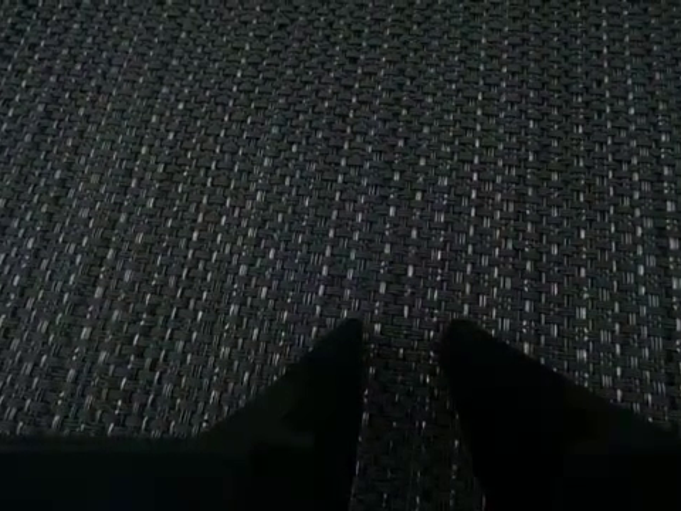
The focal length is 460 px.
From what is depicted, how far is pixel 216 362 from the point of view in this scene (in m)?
0.117

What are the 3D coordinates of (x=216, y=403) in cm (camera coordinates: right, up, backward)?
(-3.0, -3.7, -11.4)

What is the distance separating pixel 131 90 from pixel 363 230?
8.5cm

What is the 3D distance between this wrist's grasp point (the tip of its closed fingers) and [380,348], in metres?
0.009

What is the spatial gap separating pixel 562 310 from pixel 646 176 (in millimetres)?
47

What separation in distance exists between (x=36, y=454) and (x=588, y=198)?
130 millimetres

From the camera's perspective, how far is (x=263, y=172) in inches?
5.20

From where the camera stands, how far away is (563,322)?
0.372 ft

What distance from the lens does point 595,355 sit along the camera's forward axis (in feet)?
0.362

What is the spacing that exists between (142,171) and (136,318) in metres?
0.043

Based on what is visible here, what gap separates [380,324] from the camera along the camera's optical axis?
11.7cm

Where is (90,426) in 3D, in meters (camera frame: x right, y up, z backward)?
(-0.061, -0.042, -0.115)

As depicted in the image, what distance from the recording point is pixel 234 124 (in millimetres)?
138

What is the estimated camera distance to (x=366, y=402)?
11.1 cm

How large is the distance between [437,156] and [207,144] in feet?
0.219

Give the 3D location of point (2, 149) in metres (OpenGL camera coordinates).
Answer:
(-0.101, 0.031, -0.141)

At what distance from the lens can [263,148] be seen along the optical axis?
0.441ft

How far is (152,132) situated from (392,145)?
7.1 cm

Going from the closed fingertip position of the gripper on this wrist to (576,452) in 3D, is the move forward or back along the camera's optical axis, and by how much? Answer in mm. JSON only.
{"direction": "back", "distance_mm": 55}

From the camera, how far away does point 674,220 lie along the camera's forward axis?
0.391 ft

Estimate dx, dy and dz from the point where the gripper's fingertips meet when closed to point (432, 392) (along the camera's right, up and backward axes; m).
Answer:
(0.007, -0.013, -0.002)

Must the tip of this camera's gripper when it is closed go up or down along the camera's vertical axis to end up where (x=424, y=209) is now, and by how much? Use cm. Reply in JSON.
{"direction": "up", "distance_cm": 3.3}
